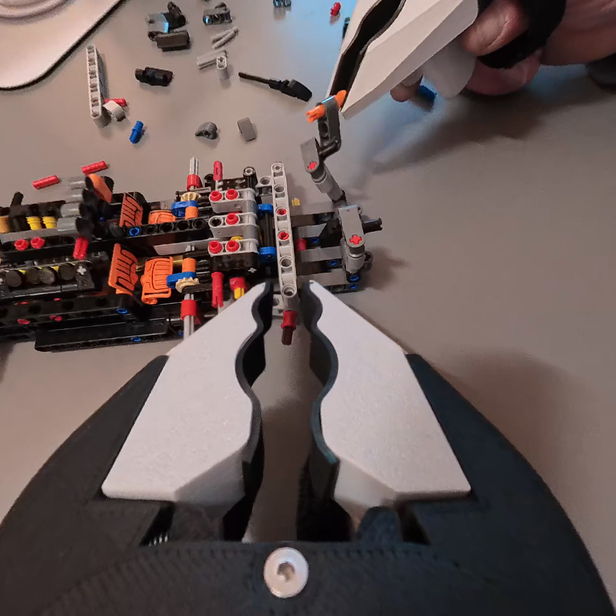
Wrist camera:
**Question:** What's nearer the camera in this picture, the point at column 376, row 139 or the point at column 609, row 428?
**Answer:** The point at column 609, row 428

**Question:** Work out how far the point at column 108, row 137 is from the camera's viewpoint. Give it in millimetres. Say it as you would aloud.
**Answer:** Two hundred fifty millimetres

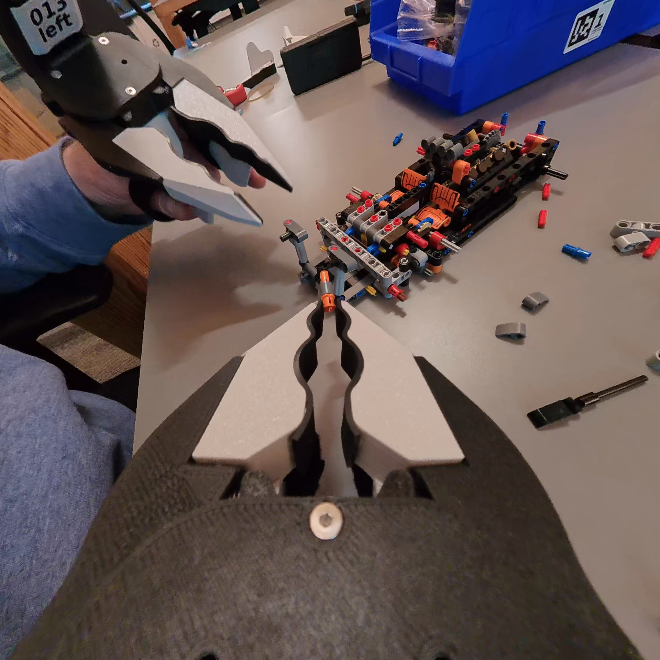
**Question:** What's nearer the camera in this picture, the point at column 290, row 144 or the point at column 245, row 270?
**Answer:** The point at column 245, row 270

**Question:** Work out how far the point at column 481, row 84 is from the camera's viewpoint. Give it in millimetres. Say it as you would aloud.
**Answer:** Two hundred eighty-eight millimetres

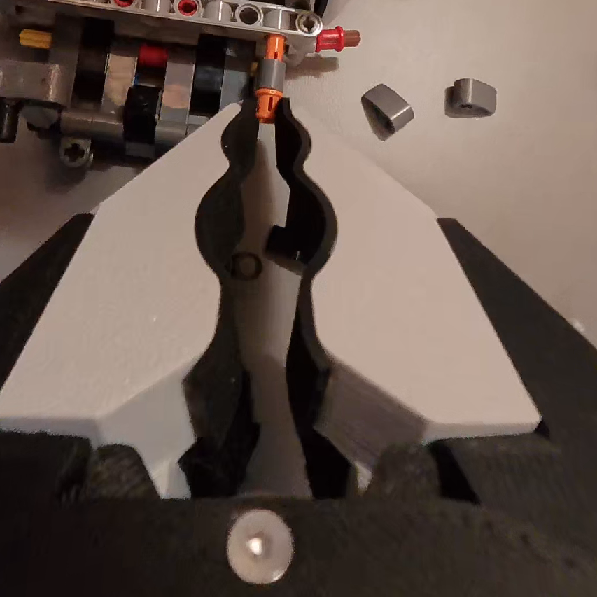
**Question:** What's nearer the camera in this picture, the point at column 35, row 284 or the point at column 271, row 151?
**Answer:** The point at column 35, row 284

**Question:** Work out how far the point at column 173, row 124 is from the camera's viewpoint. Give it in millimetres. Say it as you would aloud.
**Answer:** One hundred forty millimetres

